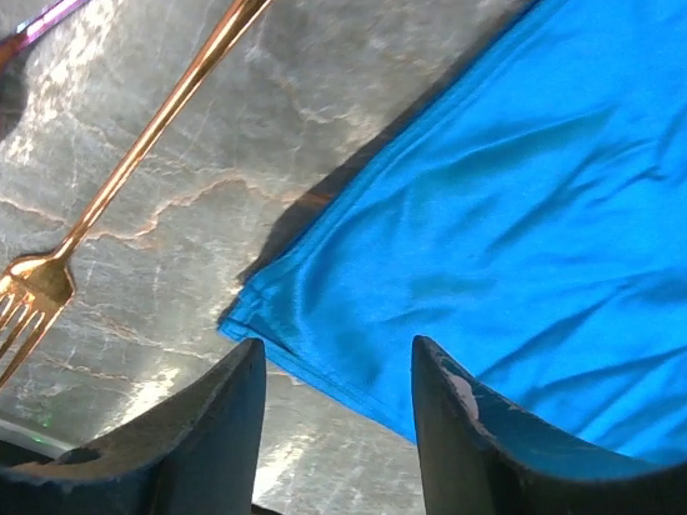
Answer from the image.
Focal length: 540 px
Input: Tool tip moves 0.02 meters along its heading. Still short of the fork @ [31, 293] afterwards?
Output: yes
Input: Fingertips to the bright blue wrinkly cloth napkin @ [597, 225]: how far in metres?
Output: 0.14 meters
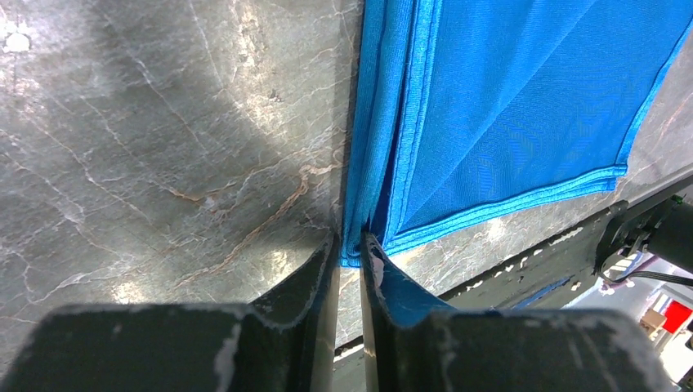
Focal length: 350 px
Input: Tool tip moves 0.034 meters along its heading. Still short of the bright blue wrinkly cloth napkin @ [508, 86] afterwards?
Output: yes
